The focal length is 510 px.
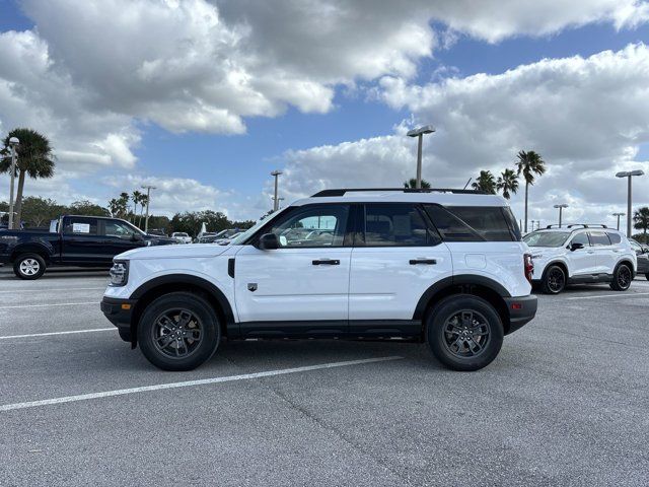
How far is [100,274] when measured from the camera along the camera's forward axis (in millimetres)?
17656

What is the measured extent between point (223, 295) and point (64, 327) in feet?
12.7

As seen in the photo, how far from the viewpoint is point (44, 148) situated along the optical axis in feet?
109

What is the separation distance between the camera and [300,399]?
446cm

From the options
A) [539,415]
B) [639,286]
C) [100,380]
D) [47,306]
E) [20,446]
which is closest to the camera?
[20,446]

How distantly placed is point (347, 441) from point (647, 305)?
10060mm

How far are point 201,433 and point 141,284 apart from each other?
80.2 inches

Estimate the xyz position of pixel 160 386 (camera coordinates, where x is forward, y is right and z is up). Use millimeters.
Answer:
(4793, -1540, -1340)

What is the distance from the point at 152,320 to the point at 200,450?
2.04 m

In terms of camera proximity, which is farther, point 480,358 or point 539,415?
point 480,358

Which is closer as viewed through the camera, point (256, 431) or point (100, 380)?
point (256, 431)

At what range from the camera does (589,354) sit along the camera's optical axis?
628 cm

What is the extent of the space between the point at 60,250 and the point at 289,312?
12489mm

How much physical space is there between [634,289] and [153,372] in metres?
14.2

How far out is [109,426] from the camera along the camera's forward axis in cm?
381

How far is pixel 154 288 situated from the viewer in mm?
5285

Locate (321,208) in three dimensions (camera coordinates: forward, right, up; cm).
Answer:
(546, -3, 38)

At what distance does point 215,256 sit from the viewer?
526cm

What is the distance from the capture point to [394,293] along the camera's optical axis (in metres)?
5.29

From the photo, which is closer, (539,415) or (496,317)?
(539,415)

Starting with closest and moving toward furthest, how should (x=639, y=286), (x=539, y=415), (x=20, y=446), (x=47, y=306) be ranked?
1. (x=20, y=446)
2. (x=539, y=415)
3. (x=47, y=306)
4. (x=639, y=286)

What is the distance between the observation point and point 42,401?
4340 mm

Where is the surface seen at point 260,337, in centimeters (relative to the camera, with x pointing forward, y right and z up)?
(527, -67, -97)
